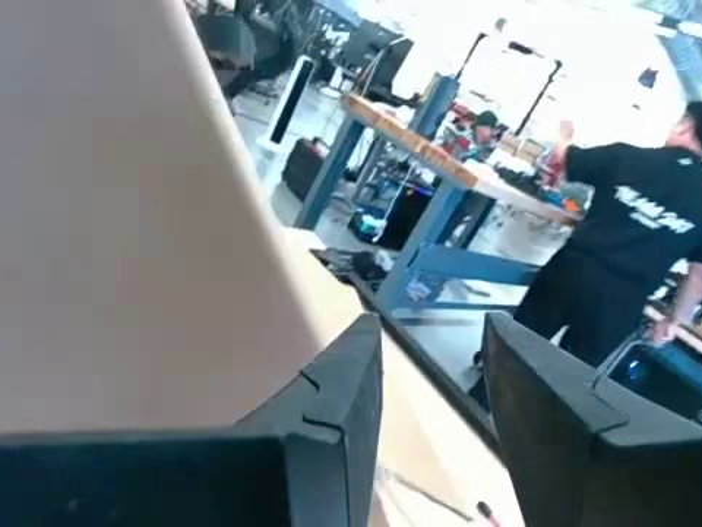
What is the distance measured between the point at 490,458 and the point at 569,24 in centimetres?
401.5

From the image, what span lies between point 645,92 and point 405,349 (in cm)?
390.0

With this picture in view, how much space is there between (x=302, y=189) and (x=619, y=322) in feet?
7.633

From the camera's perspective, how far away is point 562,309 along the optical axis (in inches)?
59.30

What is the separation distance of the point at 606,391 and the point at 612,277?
155.8 centimetres

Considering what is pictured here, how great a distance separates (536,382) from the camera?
0.076 m

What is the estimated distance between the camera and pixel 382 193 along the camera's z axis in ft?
11.457

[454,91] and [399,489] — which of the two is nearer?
[399,489]

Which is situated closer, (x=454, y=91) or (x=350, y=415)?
(x=350, y=415)

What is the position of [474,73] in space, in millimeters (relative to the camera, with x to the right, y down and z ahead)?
(985, -1504, 3668)

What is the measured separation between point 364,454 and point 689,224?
1.611m

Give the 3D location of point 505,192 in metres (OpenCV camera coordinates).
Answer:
(0.466, -0.214, 1.385)

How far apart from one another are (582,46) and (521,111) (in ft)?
2.481

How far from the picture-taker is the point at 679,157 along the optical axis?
133.3 cm

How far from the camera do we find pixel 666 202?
4.376ft

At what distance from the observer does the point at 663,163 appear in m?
1.345

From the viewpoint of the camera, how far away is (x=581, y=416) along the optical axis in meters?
0.062

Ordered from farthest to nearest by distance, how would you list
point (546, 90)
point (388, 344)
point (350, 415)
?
point (546, 90)
point (388, 344)
point (350, 415)

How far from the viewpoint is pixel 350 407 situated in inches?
2.54

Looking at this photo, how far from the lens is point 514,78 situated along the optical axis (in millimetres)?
3573

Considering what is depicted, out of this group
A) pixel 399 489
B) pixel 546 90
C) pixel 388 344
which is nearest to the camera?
pixel 399 489

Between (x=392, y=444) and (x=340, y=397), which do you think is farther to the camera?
(x=392, y=444)

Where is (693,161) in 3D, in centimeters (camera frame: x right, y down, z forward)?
(102.9, -30.6, 131.5)
